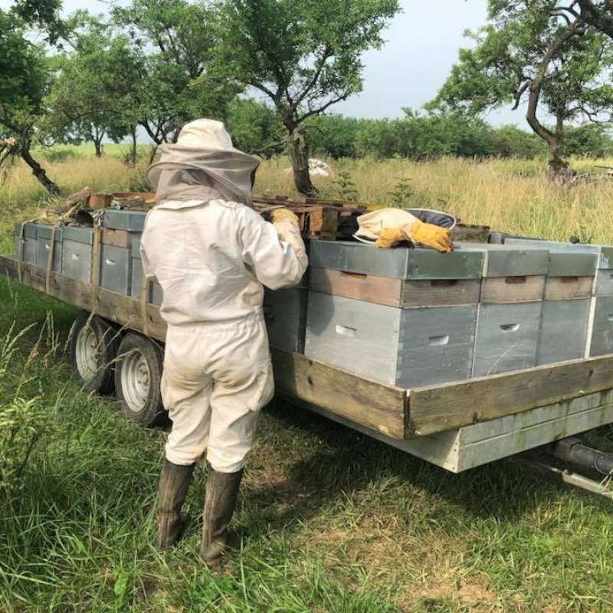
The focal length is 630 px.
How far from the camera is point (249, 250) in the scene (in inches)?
109

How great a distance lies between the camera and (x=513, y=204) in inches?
343

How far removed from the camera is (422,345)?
2660mm

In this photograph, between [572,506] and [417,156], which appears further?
[417,156]

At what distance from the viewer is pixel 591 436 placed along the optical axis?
4574 mm

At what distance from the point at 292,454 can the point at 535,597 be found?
181cm

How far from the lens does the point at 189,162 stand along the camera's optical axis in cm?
287

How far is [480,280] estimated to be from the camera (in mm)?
2811

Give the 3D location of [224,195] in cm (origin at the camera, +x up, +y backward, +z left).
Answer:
(52, -291, 38)

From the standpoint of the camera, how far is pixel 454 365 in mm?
2791

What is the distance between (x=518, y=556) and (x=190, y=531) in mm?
1659

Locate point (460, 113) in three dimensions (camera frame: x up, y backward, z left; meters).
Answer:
(5.84, -18.98, -4.64)

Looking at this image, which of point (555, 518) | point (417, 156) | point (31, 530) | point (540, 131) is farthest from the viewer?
point (417, 156)

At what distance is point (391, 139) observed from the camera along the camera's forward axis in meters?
39.3

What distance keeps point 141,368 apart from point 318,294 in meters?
2.16

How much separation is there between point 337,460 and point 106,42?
16.7 meters

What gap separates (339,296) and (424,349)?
19.3 inches

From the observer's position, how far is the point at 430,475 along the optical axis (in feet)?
12.5

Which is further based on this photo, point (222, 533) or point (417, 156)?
point (417, 156)

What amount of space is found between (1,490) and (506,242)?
348 cm

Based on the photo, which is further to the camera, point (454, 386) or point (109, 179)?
point (109, 179)

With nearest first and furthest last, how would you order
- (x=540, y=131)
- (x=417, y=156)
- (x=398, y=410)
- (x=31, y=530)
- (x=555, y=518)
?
(x=398, y=410) → (x=31, y=530) → (x=555, y=518) → (x=540, y=131) → (x=417, y=156)

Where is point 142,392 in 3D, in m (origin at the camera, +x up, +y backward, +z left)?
(-0.65, -4.72, 1.23)
